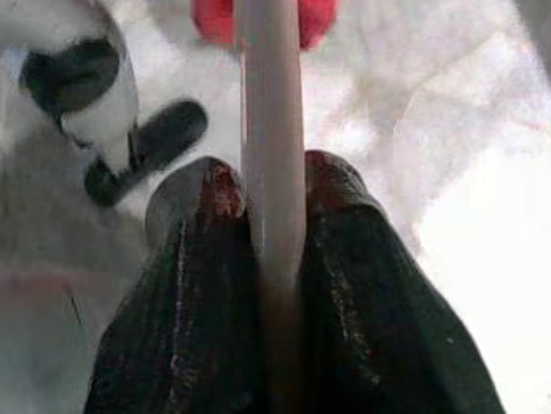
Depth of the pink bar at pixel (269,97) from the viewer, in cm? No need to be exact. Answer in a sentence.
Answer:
The pink bar at pixel (269,97) sits 8 cm from the camera.
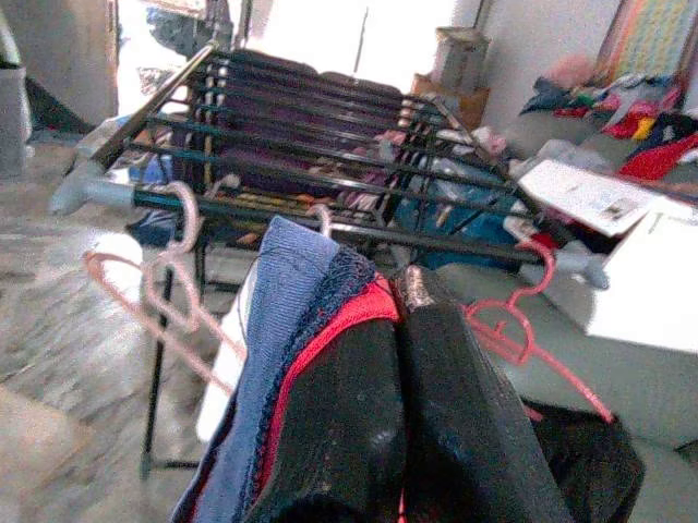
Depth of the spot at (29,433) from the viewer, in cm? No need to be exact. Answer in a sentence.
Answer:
The spot at (29,433) sits 99 cm from the camera.
